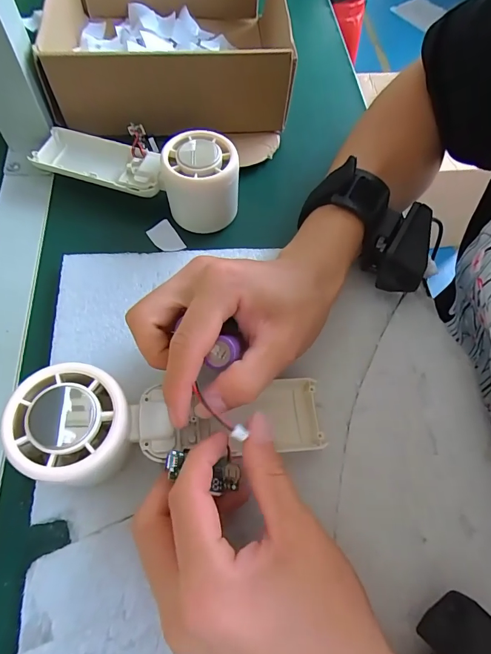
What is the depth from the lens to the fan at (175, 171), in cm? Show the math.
Edges: (51, 130), (238, 208)
True size across the view: about 15.8 cm
Apparent size = sqrt((238 - 51)^2 + (208 - 130)^2) = 203 px
Focal length: about 390 px
Distance from the camera = focal length * true size / apparent size = 390 * 15.8 / 203 = 30.4 cm
